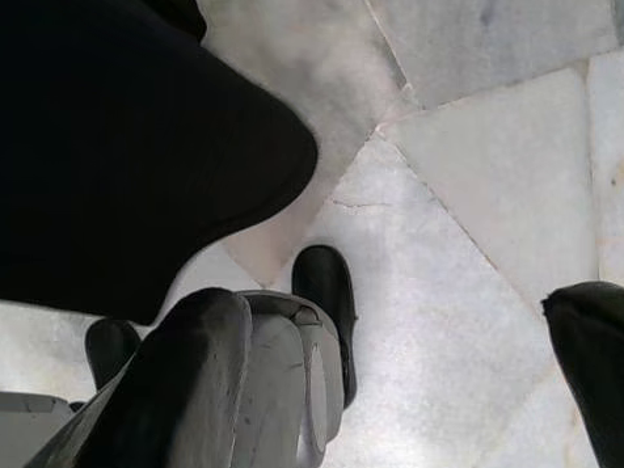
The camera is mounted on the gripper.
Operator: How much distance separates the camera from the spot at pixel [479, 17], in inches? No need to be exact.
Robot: 23
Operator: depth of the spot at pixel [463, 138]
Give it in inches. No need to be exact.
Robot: 24
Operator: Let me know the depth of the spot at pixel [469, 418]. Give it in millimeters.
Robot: 625
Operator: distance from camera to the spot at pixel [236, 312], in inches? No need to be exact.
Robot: 4
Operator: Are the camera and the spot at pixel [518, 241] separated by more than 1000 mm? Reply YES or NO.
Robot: NO
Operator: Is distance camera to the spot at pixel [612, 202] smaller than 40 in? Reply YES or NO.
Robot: YES
